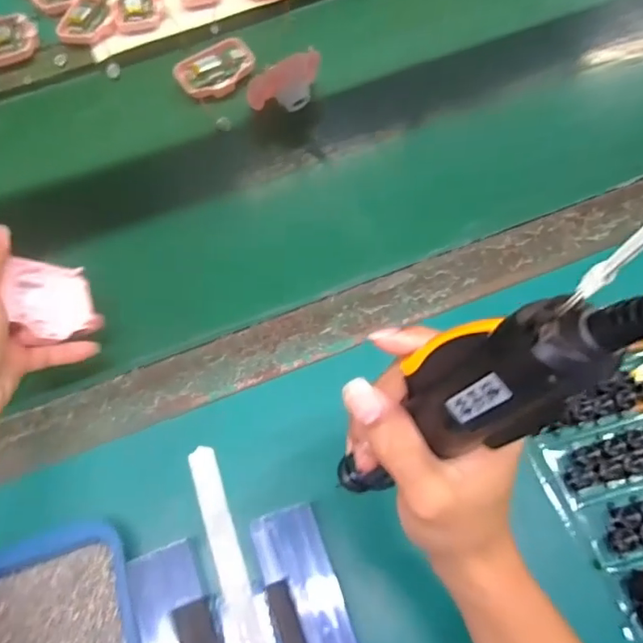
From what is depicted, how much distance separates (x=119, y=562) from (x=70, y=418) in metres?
0.120

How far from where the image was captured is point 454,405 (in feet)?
0.694

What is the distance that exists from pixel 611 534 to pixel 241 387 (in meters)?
0.267

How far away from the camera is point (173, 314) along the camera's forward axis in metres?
0.516

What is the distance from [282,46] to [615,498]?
22.58 inches

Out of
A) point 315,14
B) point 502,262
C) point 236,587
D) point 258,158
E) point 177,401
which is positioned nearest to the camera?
point 236,587

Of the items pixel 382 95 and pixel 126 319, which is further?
pixel 382 95

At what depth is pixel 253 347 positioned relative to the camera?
427 millimetres

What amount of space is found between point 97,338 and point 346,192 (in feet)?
0.944

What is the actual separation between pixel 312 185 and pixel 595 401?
31.7 cm

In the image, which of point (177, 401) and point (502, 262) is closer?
point (177, 401)

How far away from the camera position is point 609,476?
390 mm

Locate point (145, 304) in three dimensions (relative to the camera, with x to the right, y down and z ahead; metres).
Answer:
(-0.177, -0.017, 0.504)

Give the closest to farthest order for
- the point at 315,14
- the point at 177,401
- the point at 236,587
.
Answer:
the point at 236,587, the point at 177,401, the point at 315,14

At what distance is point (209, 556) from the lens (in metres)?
0.355

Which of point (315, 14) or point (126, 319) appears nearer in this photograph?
point (126, 319)

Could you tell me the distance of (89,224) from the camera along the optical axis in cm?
49.0

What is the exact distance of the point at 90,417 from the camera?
1.282 ft

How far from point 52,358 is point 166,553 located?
15.7cm

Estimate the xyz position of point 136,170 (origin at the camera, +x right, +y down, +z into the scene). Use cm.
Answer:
(-19.6, -15.9, 52.6)

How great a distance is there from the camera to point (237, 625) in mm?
335

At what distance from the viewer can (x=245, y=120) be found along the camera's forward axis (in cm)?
55.6

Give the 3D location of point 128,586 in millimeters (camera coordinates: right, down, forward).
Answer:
(-125, 171, 325)
